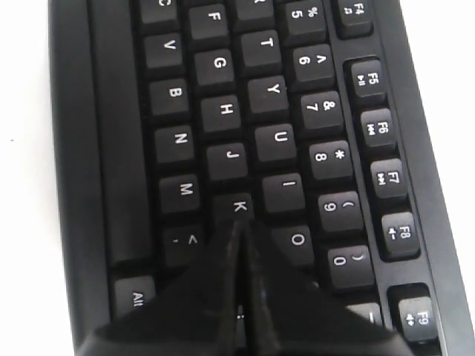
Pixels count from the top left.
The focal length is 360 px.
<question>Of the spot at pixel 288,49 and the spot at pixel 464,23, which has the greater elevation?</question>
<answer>the spot at pixel 288,49</answer>
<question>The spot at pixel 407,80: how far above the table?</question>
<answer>21 mm</answer>
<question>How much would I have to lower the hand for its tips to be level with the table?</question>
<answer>36 mm</answer>
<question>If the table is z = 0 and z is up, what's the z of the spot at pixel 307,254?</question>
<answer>22 mm</answer>
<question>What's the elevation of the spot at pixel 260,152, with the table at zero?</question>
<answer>23 mm</answer>
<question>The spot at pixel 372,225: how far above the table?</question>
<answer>22 mm</answer>
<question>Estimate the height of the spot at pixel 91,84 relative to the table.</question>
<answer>16 mm</answer>
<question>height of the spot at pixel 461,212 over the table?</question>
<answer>0 mm</answer>
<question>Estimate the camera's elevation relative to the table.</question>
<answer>160 mm</answer>
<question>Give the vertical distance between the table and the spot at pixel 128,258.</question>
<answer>20 mm</answer>
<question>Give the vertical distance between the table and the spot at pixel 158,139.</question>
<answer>21 mm</answer>
